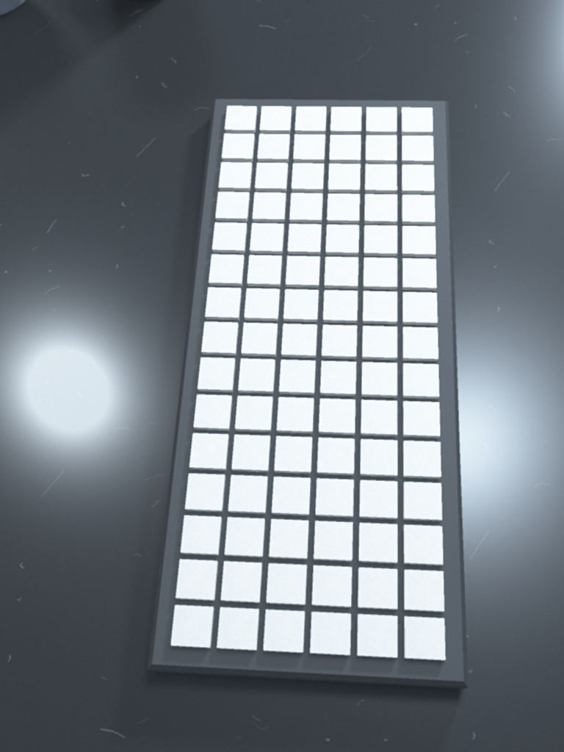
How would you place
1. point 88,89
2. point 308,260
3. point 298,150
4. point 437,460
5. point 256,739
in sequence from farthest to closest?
point 88,89 > point 298,150 > point 308,260 > point 437,460 > point 256,739

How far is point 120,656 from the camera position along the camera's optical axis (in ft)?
1.150

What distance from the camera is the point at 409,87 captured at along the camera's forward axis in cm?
46.9

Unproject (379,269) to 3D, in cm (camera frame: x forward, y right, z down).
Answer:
(40.2, 4.8, -5.2)

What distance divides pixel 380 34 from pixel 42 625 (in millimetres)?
374

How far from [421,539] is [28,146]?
0.308 m

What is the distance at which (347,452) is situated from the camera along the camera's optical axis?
1.197 ft

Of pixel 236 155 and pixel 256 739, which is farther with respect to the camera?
pixel 236 155

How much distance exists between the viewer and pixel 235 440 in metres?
0.370

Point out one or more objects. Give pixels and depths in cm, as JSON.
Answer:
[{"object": "keyboard", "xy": [319, 405], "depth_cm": 37.8}]

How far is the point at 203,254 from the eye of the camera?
414 mm

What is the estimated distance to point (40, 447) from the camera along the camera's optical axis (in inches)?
15.40

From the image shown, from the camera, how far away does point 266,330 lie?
0.391 m

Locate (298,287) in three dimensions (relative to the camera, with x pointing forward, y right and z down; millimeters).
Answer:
(404, 8, -44)

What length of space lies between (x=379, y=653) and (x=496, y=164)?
10.46 inches

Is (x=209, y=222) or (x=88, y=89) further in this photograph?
(x=88, y=89)

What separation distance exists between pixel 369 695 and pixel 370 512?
2.94 inches

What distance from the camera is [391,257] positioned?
40.8cm
